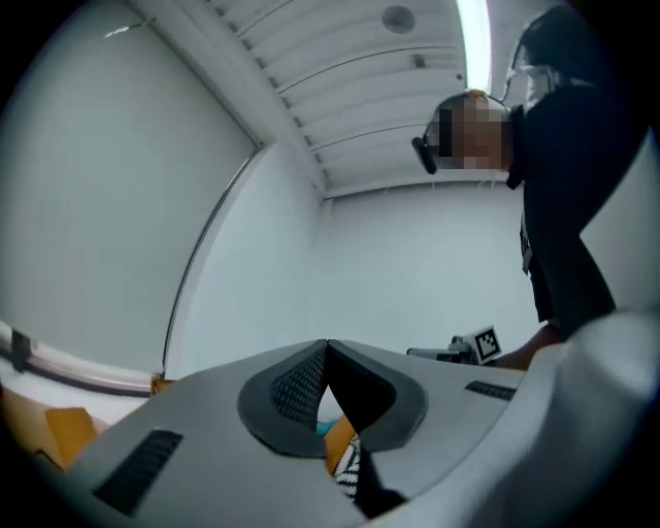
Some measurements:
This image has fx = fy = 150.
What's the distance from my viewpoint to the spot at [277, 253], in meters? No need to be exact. 1.3 m
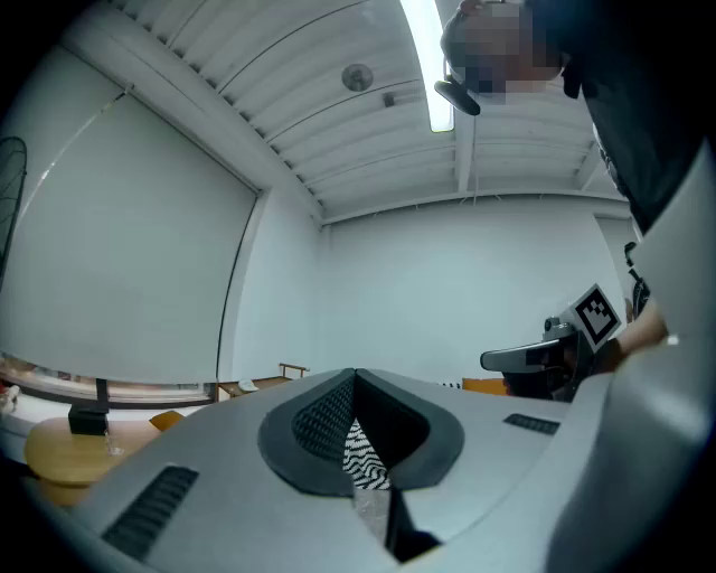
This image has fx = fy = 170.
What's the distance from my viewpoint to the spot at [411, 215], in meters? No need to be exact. 1.9 m
